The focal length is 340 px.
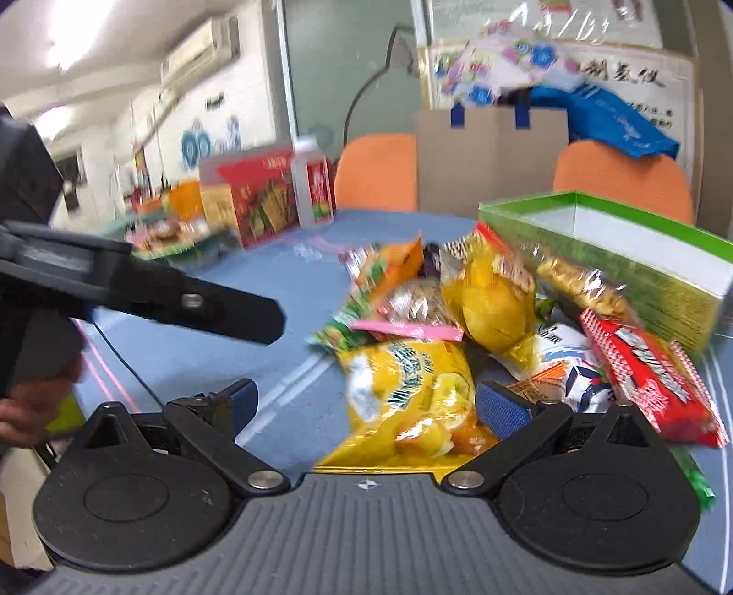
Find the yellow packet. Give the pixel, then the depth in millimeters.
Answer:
(408, 389), 165 millimeters

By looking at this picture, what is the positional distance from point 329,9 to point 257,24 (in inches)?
19.32

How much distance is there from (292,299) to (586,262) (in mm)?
290

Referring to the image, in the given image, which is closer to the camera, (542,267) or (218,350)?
(542,267)

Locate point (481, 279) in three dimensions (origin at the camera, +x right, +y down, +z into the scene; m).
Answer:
(0.072, -0.013, 0.214)

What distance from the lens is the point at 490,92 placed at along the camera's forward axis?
0.710 meters

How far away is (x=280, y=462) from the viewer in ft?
0.575

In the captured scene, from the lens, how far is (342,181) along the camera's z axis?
1119 mm

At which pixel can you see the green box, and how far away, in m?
(642,270), 0.195 m

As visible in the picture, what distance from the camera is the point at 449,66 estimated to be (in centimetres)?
88.2

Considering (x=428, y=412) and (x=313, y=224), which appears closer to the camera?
(x=428, y=412)

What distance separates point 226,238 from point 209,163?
0.440 feet

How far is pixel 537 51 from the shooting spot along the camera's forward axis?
67.8cm

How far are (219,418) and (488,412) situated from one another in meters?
0.092

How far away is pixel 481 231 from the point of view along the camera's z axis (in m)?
0.353

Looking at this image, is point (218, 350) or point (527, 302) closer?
point (527, 302)

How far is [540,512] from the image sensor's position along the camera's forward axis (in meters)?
0.043

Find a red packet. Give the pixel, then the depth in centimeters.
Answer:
(651,371), 12.8 centimeters

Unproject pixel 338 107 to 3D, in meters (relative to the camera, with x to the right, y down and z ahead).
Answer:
(-0.138, -0.808, 1.277)

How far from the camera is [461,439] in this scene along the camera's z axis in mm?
145
